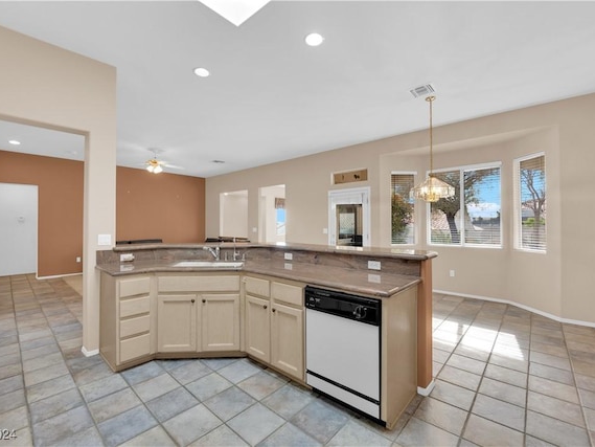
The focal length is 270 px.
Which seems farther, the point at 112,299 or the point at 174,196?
the point at 174,196

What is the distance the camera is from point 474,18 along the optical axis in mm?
2202

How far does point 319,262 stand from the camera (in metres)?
2.80

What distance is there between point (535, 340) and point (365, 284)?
8.78 ft

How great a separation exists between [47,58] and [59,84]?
0.22 meters

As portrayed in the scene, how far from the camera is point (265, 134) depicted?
196 inches

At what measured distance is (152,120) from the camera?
167 inches

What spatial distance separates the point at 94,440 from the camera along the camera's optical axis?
1.64m

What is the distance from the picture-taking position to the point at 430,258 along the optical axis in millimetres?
2127

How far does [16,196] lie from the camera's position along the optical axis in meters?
5.98

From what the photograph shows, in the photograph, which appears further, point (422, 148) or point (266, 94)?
point (422, 148)

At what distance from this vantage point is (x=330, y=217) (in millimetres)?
6022

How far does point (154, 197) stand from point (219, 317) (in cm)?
687

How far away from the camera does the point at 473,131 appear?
4.34 m

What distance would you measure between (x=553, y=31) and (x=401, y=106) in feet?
5.30

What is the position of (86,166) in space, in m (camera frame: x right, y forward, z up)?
(-2.11, 2.68, 0.56)

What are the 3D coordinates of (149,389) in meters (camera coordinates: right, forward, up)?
(-1.18, 2.15, -1.32)

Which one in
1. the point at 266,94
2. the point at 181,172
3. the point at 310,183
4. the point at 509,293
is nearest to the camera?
the point at 266,94

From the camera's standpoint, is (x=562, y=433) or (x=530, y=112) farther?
(x=530, y=112)

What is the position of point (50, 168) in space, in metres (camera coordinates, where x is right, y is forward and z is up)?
(-5.79, 6.27, 1.30)

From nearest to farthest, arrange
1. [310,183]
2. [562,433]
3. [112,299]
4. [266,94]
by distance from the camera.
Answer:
1. [562,433]
2. [112,299]
3. [266,94]
4. [310,183]

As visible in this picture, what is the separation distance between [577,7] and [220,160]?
6347mm

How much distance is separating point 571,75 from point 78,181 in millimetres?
9208
